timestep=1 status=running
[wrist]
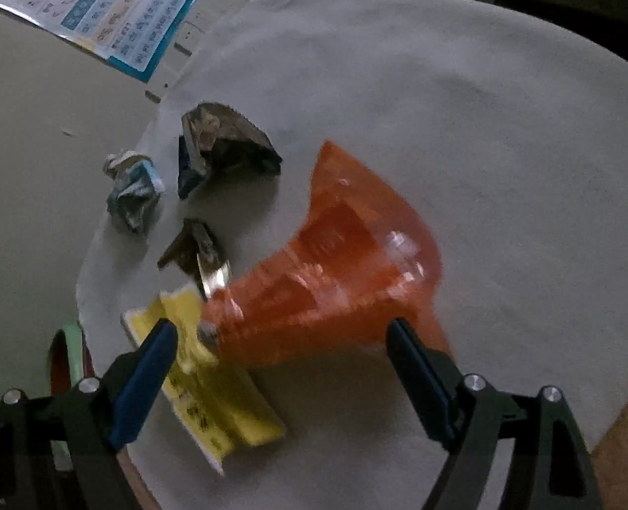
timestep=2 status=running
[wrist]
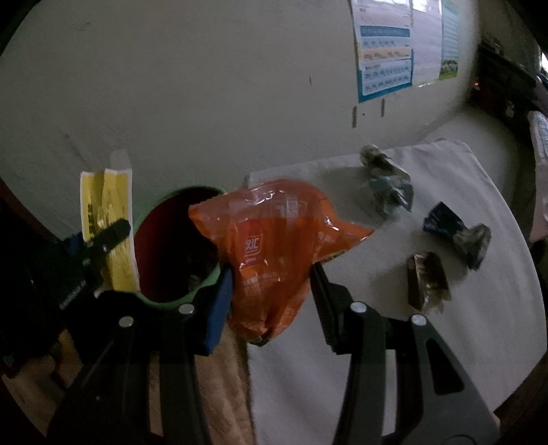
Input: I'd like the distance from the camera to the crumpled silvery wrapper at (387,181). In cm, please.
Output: The crumpled silvery wrapper at (387,181) sits about 27.6 cm away.
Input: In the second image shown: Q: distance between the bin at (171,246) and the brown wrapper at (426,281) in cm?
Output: 48.7 cm or so.
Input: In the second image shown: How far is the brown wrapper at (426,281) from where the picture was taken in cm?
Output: The camera is 20.2 cm from the brown wrapper at (426,281).
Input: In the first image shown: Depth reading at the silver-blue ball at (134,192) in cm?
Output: That's 26.4 cm.
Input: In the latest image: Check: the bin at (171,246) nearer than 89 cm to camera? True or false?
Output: True
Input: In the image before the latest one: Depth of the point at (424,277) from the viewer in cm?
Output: Looks like 12.4 cm.
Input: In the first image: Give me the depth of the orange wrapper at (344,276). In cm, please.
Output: Estimated at 12.8 cm.
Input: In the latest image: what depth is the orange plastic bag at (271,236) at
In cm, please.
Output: About 11.5 cm.
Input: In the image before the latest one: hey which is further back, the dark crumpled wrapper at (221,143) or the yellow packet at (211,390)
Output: Probably the dark crumpled wrapper.
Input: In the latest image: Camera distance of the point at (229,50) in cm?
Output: Roughly 34.5 cm from the viewpoint.
